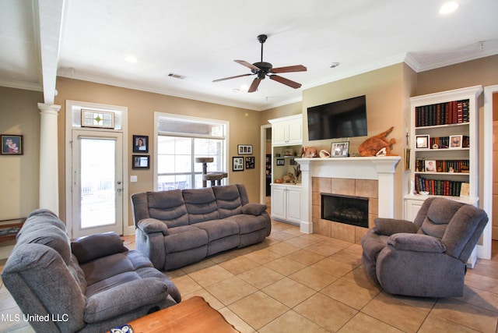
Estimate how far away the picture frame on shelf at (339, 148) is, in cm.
439.5
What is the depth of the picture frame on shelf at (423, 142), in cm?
385.5
